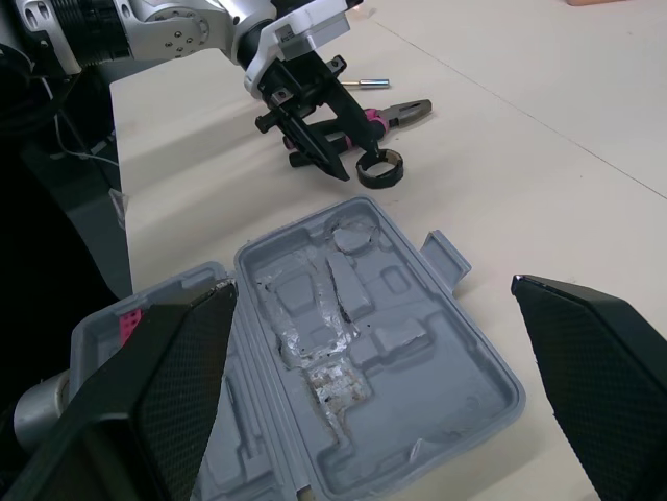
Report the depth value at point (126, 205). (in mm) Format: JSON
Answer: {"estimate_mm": 427}
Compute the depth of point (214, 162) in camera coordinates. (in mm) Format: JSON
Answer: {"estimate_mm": 444}
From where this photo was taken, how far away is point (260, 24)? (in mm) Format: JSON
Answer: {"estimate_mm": 328}
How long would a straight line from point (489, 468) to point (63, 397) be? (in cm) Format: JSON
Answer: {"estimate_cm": 33}
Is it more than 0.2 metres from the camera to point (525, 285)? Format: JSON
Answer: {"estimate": false}
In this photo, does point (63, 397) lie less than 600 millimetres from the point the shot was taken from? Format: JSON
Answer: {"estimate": true}
